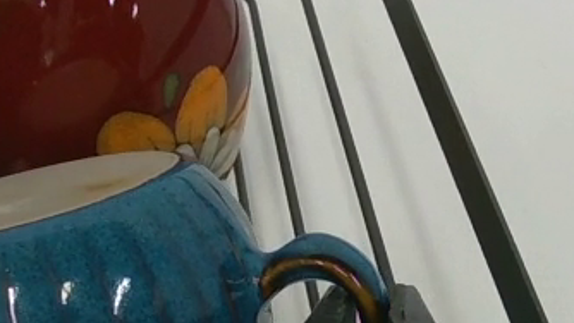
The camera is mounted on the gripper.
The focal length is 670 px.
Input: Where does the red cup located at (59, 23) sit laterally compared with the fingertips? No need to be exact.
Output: 3 inches left
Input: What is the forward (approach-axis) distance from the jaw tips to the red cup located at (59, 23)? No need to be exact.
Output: 2 inches
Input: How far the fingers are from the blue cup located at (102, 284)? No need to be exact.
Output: 2 inches
